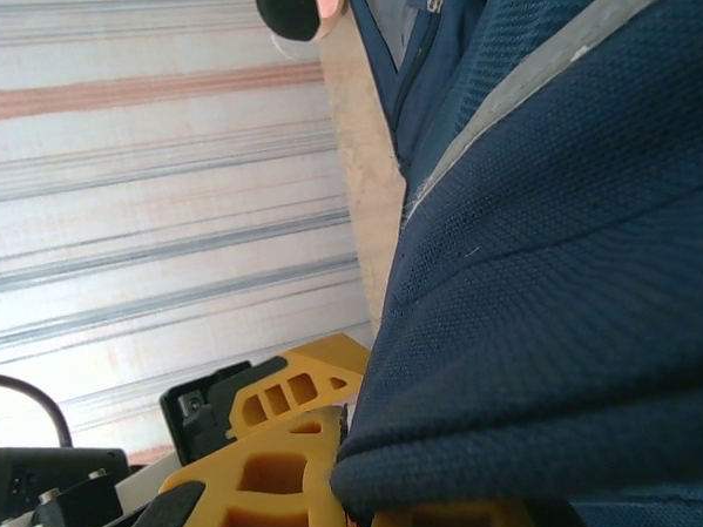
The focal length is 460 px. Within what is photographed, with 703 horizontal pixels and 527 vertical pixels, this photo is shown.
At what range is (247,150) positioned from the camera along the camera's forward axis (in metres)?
0.683

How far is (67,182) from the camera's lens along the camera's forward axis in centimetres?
61.7

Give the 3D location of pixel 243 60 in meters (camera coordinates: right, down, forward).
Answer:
(-0.157, -0.295, 0.668)

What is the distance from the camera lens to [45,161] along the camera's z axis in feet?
1.990

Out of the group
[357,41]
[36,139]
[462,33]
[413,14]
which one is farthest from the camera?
[36,139]

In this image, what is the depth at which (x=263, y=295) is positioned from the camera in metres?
0.710

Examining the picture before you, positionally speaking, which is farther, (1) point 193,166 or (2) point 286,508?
(1) point 193,166

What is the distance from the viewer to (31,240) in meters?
0.610

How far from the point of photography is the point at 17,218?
604 mm

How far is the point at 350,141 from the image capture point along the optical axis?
601mm

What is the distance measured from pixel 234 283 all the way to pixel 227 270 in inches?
0.87

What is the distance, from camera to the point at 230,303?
0.697 m

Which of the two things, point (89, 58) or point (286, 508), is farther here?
point (89, 58)

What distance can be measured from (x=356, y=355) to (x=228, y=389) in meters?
0.056

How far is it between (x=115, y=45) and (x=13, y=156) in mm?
197

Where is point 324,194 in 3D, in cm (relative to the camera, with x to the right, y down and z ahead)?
(-4.2, -10.8, 72.4)

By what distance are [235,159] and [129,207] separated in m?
0.161

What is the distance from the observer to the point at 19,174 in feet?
1.967

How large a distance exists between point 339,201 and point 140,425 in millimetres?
446

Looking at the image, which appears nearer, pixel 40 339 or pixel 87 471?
pixel 87 471

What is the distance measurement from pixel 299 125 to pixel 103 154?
0.276 metres

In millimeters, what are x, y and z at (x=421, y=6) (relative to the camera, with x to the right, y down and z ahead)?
(36, -132, 234)

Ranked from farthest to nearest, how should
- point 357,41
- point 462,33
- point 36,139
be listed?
point 36,139 → point 357,41 → point 462,33
